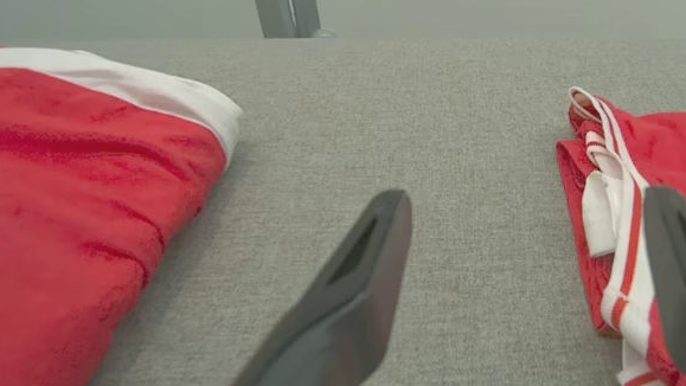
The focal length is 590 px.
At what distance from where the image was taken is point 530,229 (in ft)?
0.797

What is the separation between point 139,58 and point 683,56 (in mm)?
359

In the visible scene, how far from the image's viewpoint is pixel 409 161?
11.35 inches

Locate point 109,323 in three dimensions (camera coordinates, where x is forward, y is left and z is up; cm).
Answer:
(21.6, 7.3, -4.2)

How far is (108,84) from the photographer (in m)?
0.279

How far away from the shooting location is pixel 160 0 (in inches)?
28.78

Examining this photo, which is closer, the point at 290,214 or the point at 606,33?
the point at 290,214

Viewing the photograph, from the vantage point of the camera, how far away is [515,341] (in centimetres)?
20.3

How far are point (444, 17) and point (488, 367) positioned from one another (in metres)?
0.556

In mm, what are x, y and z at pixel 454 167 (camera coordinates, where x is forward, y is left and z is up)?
(281, -53, 12)

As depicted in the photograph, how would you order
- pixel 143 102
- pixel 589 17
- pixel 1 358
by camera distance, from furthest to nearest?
pixel 589 17, pixel 143 102, pixel 1 358

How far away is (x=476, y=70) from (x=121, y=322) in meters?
0.231

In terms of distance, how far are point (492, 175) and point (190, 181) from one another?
0.426 feet

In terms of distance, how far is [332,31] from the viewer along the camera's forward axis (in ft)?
2.383

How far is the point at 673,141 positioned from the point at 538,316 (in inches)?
4.53

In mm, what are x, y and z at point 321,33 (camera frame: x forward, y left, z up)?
(730, 25, 194)

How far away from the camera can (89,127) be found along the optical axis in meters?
0.261

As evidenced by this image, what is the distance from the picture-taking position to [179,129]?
0.264 m

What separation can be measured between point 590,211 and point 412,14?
1.708 feet

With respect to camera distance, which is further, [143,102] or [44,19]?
[44,19]

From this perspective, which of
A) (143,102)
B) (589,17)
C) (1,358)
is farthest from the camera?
(589,17)

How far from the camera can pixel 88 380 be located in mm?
221
